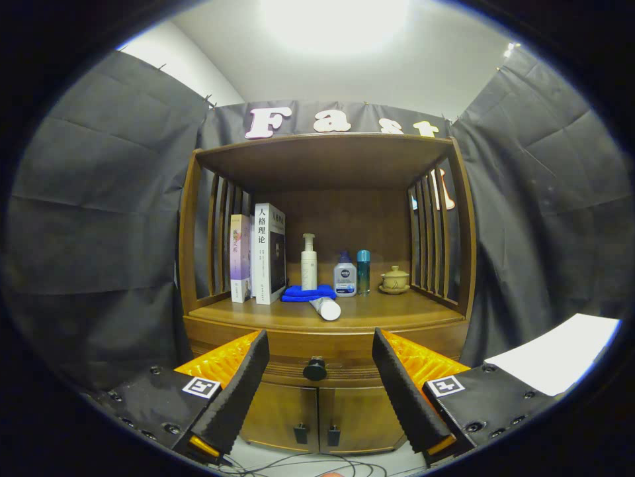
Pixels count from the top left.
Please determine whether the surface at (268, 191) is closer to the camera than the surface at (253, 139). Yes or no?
Yes.
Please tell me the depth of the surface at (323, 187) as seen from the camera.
The surface at (323, 187) sits 0.676 metres from the camera.
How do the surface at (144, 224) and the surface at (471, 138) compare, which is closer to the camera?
Looking at the surface at (144, 224) and the surface at (471, 138), what sits nearer the lens is the surface at (144, 224).
